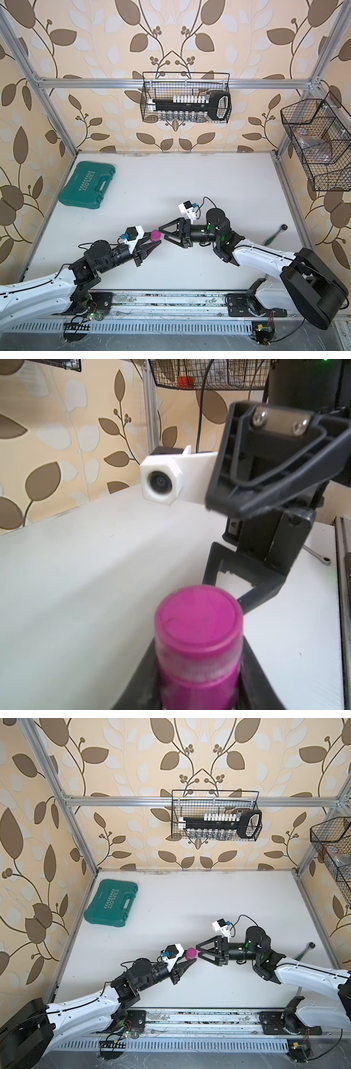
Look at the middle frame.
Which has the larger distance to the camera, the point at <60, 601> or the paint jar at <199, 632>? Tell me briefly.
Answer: That's the point at <60, 601>.
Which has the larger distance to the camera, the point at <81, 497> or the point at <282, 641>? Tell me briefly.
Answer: That's the point at <81, 497>.
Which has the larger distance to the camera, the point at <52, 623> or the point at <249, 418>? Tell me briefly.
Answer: That's the point at <52, 623>.
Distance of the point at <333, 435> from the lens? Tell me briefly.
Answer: About 0.084 metres from the camera.
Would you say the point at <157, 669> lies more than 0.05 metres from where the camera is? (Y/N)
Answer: Y
